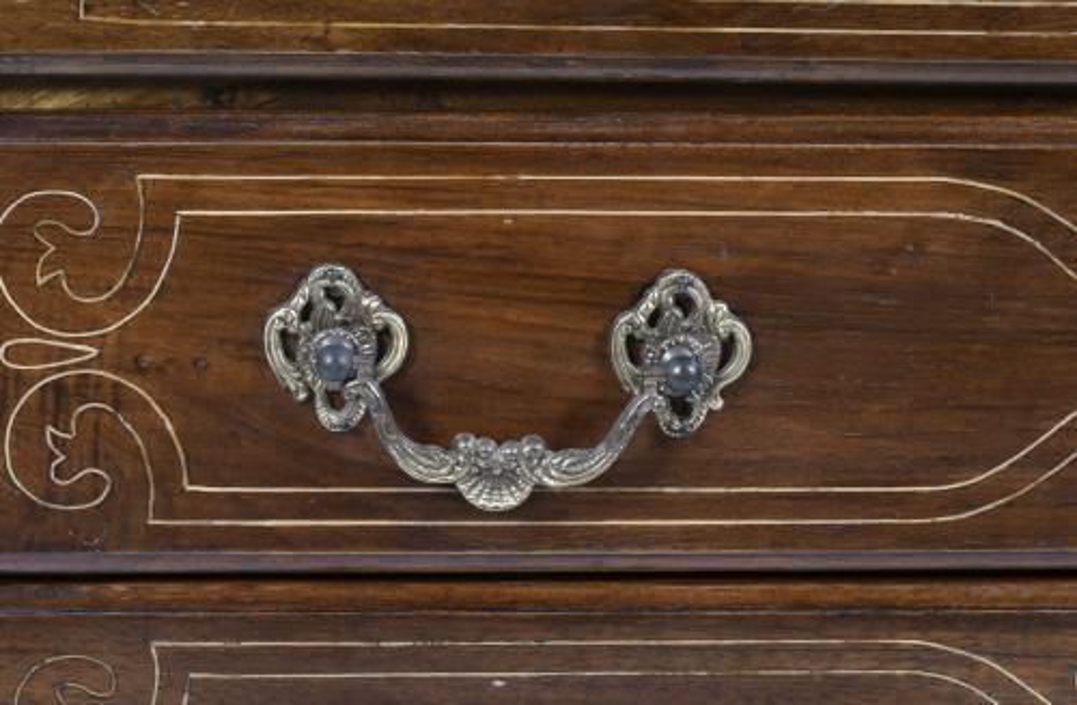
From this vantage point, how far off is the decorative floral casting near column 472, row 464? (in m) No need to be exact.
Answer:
Estimated at 0.62 meters.
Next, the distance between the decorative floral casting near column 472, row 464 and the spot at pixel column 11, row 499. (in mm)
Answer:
My estimate is 133 millimeters.
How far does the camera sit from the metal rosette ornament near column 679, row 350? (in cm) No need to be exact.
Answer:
Roughly 62 centimeters.
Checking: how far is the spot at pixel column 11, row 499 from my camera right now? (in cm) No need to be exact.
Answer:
About 63 centimeters.
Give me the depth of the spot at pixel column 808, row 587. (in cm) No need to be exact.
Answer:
About 65 centimeters.
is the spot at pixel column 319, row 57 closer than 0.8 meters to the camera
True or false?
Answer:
true
